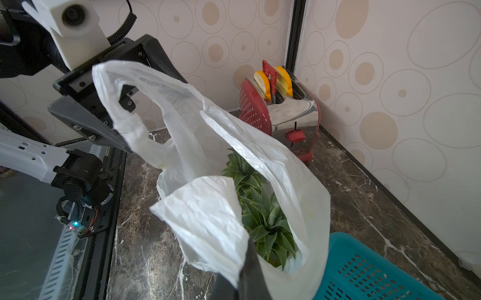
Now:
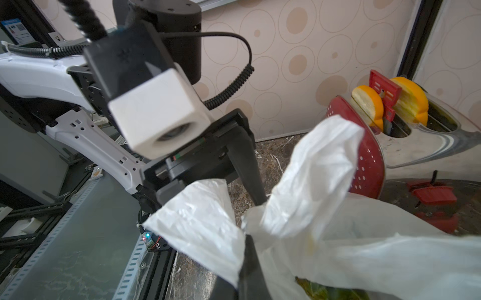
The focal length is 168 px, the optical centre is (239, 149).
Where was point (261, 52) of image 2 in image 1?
[182, 37]
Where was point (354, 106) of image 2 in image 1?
[255, 85]
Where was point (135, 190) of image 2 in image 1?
[53, 174]
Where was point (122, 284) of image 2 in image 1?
[50, 278]
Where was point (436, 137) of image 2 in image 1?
[295, 102]
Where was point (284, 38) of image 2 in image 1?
[202, 28]
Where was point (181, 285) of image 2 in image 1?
[127, 252]
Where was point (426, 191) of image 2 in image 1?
[292, 134]
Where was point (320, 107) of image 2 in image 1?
[237, 90]
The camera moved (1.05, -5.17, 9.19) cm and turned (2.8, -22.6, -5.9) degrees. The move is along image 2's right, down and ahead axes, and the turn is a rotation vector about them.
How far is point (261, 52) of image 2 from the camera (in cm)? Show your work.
Match in image 1: (182, 37)
Lens distortion: small, but non-square pixels can throw off triangulation
Estimated depth ≈ 51.9 cm
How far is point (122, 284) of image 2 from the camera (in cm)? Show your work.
Match in image 1: (50, 278)
Lens distortion: small, but non-square pixels can throw off triangulation
Estimated depth ≈ 39.6 cm
